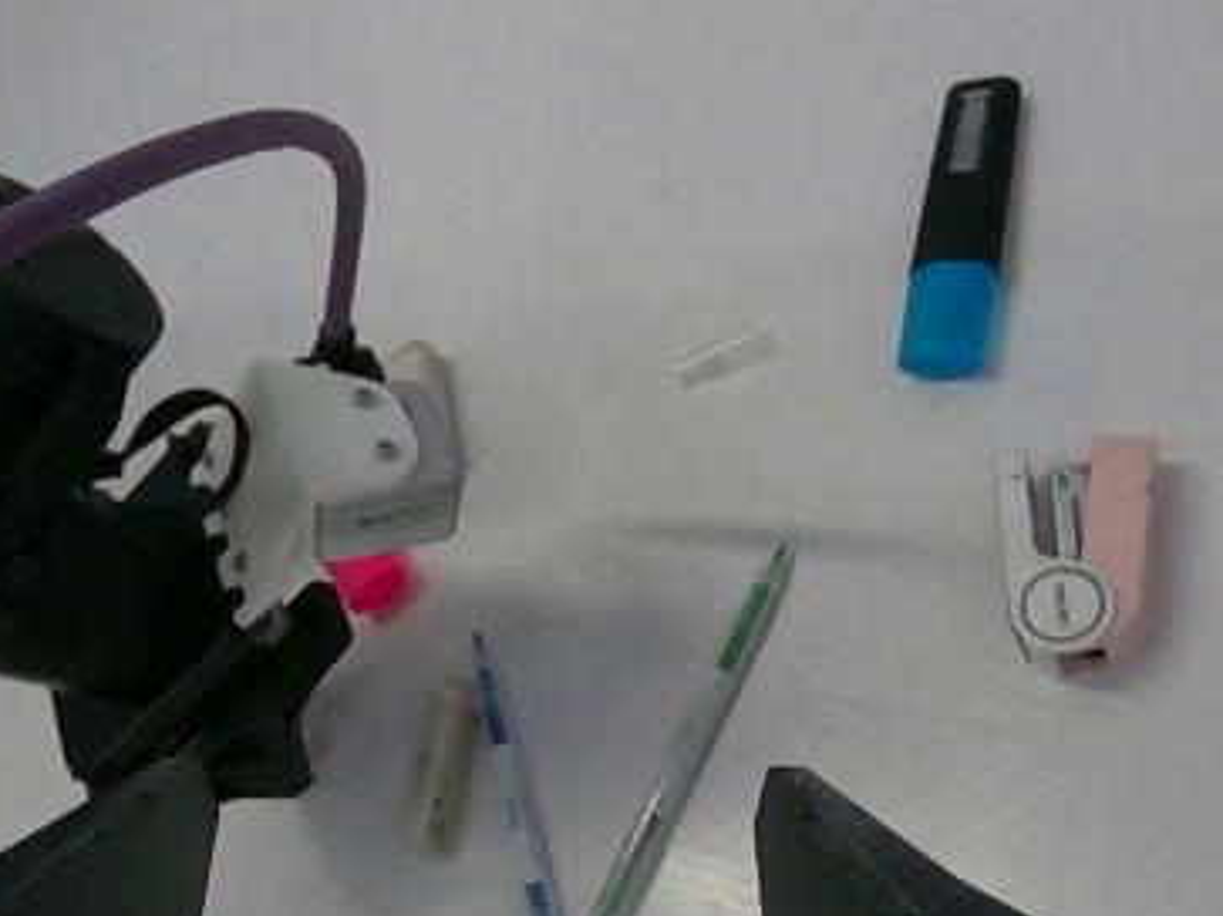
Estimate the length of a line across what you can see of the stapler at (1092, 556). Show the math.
Actual span ≈ 3.6 cm
Opposite edges: (1004, 566), (1148, 551)
Span in pixels = √((1148 - 1004)² + (566 - 551)²) = 145 px
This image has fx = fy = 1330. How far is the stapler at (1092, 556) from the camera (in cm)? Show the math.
Depth = focal length × actual span / span in pixels = 1330 × 3.6 / 145 = 33.0 cm
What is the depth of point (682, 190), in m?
0.48
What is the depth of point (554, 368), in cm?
48.5
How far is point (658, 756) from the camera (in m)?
0.41
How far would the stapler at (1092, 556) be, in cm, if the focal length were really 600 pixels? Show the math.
Depth = focal length × actual span / span in pixels = 600 × 3.6 / 145 = 14.9 cm
